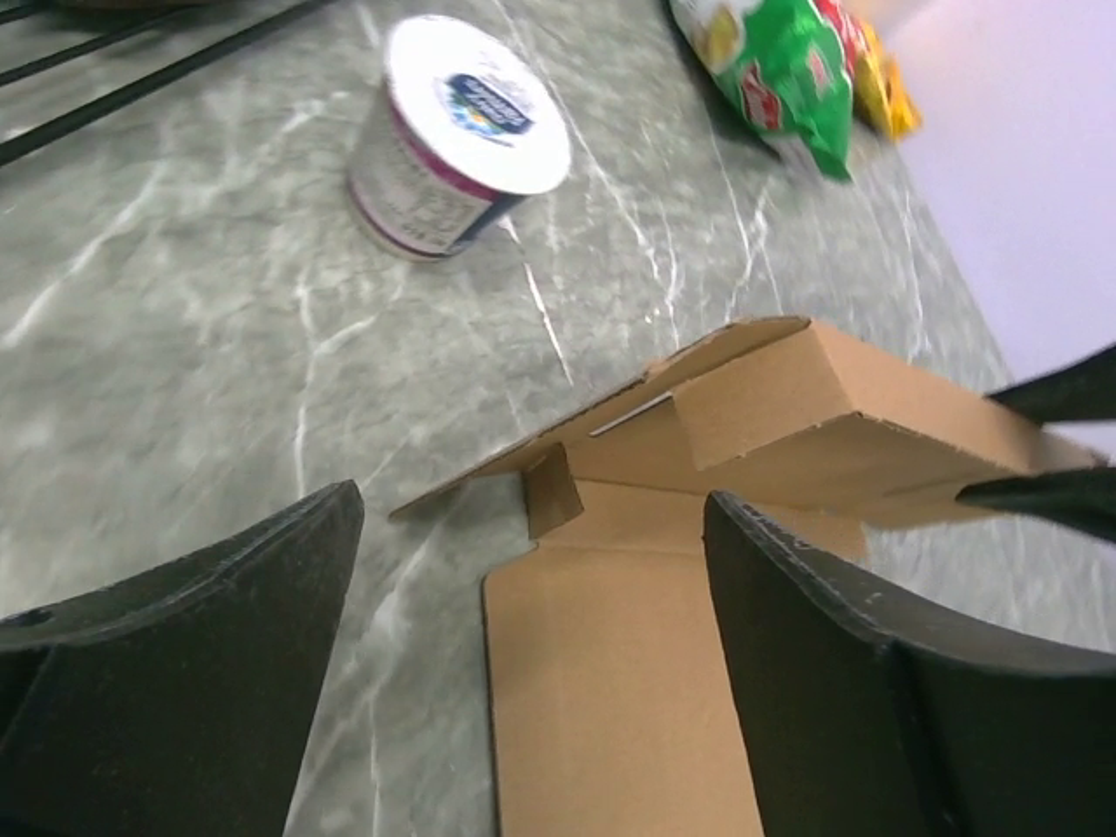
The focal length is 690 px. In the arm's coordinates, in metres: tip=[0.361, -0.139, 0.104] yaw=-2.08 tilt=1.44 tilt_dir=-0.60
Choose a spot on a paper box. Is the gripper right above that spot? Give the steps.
Paper box: at (785, 414)
Spot straight below the gripper: (373, 597)
Offset right in the picture ≈ 0.056 m
Offset up in the picture ≈ 0.028 m
Picture right, in the arm's axes = (cos(yaw), sin(yaw)) = (cos(-2.08), sin(-2.08)) = (-0.487, -0.873)
Picture up, in the arm's axes = (-sin(yaw), cos(yaw)) = (0.873, -0.487)
Move = offset right × picture right + offset up × picture up = 0.056 × (-0.487, -0.873) + 0.028 × (0.873, -0.487) = (-0.003, -0.063) m
Target = tip + move = (0.361, -0.139) + (-0.003, -0.063) = (0.358, -0.202) m
Distance to move = √((-0.003)² + (-0.063)²) = 0.063 m
Lined up (within 0.02 m)? 0.063 ≥ 0.02, so no
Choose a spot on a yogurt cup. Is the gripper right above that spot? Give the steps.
Yogurt cup: at (462, 138)
Spot straight below the gripper: (373, 597)
Offset right in the picture ≈ -0.017 m, ignoring height (the point only appears right of the landing spot because of the viewpoint)
Offset up in the picture ≈ 0.131 m
Picture right, in the arm's axes = (cos(yaw), sin(yaw)) = (cos(-2.08), sin(-2.08)) = (-0.487, -0.873)
Picture up, in the arm's axes = (-sin(yaw), cos(yaw)) = (0.873, -0.487)
Move = offset right × picture right + offset up × picture up = -0.017 × (-0.487, -0.873) + 0.131 × (0.873, -0.487) = (0.123, -0.049) m
Target = tip + move = (0.361, -0.139) + (0.123, -0.049) = (0.484, -0.188) m
Distance to move = √(0.123² + (-0.049)²) = 0.132 m
Lined up (within 0.02 m)? 0.132 ≥ 0.02, so no
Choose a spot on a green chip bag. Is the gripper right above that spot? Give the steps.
Green chip bag: at (780, 56)
Spot straight below the gripper: (373, 597)
Offset right in the picture ≈ 0.169 m
Offset up in the picture ≈ 0.333 m
Picture right, in the arm's axes = (cos(yaw), sin(yaw)) = (cos(-2.08), sin(-2.08)) = (-0.487, -0.873)
Picture up, in the arm's axes = (-sin(yaw), cos(yaw)) = (0.873, -0.487)
Move = offset right × picture right + offset up × picture up = 0.169 × (-0.487, -0.873) + 0.333 × (0.873, -0.487) = (0.208, -0.310) m
Target = tip + move = (0.361, -0.139) + (0.208, -0.310) = (0.569, -0.449) m
Distance to move = √(0.208² + (-0.310)²) = 0.373 m
Lined up (within 0.02 m)? 0.373 ≥ 0.02, so no
